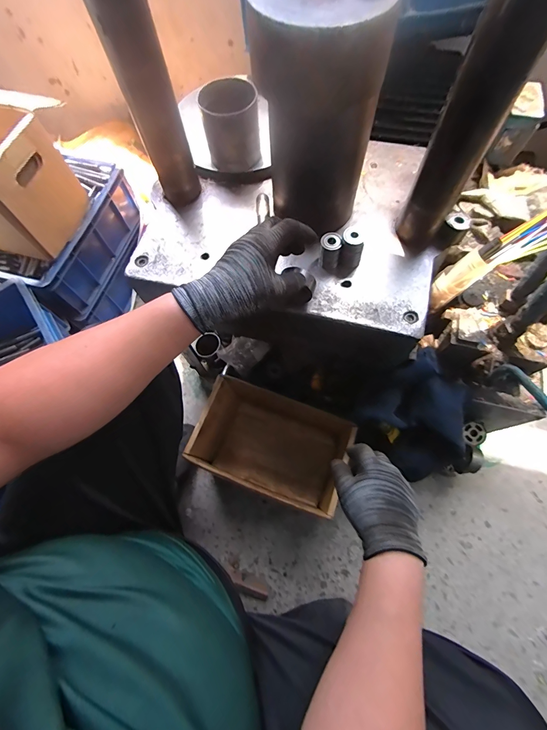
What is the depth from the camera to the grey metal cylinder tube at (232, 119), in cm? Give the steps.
Edges: (226, 77), (231, 173)
Real size across the line of sight ≈ 15.5 cm
Size in the image = √((231 - 226)² + (173 - 77)²) = 96 px
Focal length ≈ 320 px
Depth = focal length × real size / size in the image = 320 × 15.5 / 96 = 51.7 cm
